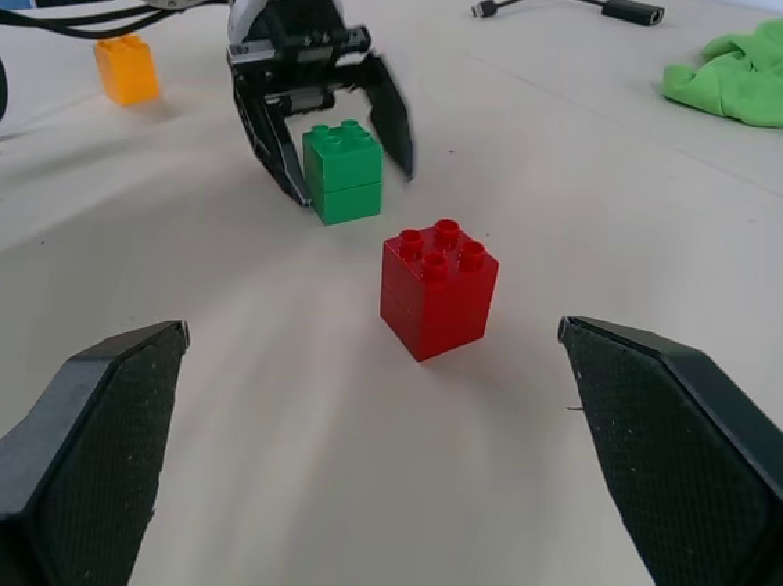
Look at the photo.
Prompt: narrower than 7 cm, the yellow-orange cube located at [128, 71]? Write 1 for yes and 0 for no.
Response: 1

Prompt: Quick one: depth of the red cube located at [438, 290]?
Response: Approximately 19 cm.

